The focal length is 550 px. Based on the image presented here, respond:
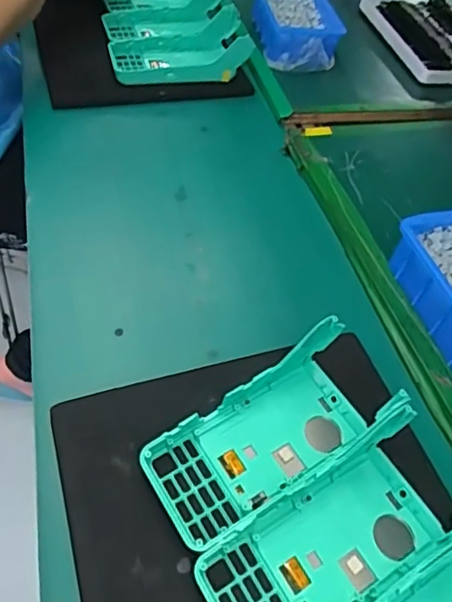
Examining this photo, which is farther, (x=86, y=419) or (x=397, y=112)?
(x=397, y=112)

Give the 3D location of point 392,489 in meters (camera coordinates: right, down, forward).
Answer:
(0.113, 0.127, 0.393)

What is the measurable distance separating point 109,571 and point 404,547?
18.5cm

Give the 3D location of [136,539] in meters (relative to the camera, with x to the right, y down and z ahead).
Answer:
(-0.055, 0.146, 0.357)

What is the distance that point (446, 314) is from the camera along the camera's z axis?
0.448m

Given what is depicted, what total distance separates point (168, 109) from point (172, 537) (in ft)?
1.563

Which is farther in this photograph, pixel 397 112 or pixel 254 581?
pixel 397 112

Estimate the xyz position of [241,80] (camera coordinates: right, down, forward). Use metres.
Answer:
(0.020, -0.280, 0.680)

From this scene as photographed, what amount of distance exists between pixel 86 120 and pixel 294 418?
15.65 inches

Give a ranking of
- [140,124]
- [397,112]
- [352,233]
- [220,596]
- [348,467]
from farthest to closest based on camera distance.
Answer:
[397,112]
[140,124]
[352,233]
[348,467]
[220,596]

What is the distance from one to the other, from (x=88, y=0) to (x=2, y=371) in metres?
0.672

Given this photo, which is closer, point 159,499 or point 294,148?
point 159,499

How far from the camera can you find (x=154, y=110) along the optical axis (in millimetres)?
634

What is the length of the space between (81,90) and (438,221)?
16.98 inches

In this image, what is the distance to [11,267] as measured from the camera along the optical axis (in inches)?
53.16

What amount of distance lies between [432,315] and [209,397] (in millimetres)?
198

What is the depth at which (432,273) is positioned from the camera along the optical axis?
1.528ft

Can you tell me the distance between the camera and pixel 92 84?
2.105 ft

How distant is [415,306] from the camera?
485 mm

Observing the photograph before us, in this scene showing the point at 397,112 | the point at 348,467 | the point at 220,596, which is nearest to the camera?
the point at 220,596

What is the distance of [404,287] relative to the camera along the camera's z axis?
0.496 metres

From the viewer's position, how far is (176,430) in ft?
1.260

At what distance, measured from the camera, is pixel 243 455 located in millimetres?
393
